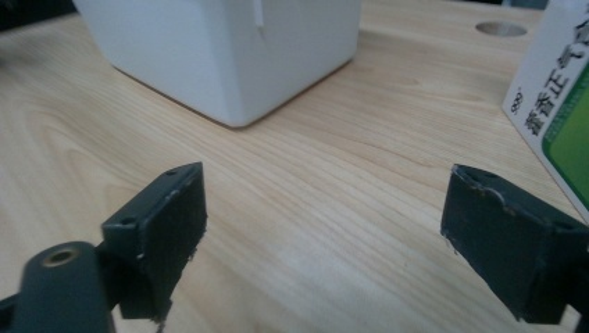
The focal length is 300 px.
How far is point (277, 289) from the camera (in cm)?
13.1
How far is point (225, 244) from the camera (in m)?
0.15
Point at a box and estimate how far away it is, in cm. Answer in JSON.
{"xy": [229, 54], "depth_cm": 17.7}
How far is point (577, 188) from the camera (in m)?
0.15
